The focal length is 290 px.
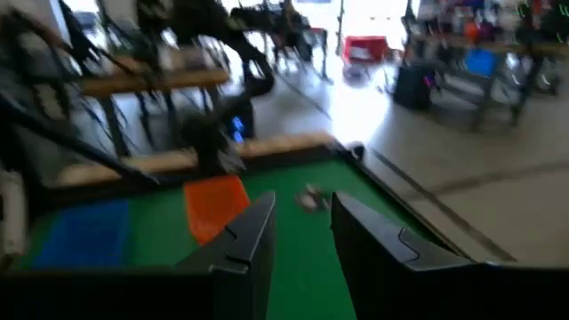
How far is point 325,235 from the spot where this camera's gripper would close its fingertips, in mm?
470

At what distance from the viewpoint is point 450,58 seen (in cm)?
346.7

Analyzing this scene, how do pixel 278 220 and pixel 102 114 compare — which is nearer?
pixel 278 220

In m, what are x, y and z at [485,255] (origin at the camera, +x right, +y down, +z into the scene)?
(1.149, 0.546, 1.609)

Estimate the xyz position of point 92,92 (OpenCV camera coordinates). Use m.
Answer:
(-1.019, -0.359, 1.551)

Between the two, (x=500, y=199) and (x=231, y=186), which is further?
(x=500, y=199)

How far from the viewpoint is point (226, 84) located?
1625 mm

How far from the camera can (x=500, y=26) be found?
2945 millimetres

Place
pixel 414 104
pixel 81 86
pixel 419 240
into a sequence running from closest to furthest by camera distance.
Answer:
pixel 419 240 < pixel 81 86 < pixel 414 104

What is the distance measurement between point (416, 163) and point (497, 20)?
1886mm

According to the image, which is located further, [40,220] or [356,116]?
[356,116]

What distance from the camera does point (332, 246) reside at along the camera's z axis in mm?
529

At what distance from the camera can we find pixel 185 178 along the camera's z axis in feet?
2.318

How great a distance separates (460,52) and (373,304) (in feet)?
13.329

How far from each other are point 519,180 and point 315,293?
2.557 meters

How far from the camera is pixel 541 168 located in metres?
2.416

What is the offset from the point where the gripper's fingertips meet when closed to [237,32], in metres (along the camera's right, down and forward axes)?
(-0.090, -0.248, 0.416)

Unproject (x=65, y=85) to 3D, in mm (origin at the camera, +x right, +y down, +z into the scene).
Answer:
(-1247, -419, 1652)

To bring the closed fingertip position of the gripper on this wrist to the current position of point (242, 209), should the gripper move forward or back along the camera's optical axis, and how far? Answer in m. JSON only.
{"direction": "forward", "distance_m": 0.456}

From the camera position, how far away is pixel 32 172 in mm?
577

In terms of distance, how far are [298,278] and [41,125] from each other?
22.61 inches

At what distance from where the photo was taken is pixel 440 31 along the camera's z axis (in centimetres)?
353.1

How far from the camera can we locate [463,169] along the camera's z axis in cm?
239.8

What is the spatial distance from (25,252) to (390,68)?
5.125 metres

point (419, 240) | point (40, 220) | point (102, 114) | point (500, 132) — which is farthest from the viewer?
point (500, 132)

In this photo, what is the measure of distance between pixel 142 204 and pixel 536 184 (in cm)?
276.7

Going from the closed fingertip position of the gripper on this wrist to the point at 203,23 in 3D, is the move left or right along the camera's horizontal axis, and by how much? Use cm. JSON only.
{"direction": "left", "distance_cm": 13.9}
